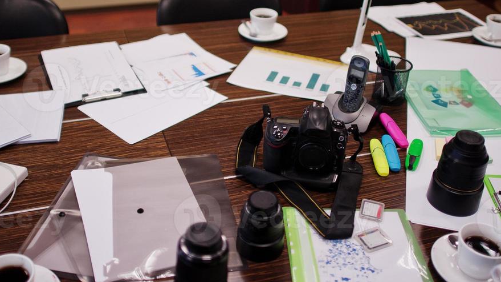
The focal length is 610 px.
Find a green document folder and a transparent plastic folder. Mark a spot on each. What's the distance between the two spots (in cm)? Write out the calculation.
Green document folder: at (457, 104), depth ≈ 140.3 cm
Transparent plastic folder: at (70, 232), depth ≈ 101.1 cm
Gap in the image plane ≈ 81.4 cm
Depth gap = 140.3 − 101.1 = 39.2 cm
Total distance = √(gap in the image plane² + depth gap²) = √(81.4² + 39.2²) = 90.3 cm
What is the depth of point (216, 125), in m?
1.30
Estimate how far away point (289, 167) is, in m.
1.13
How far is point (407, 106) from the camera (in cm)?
139.2
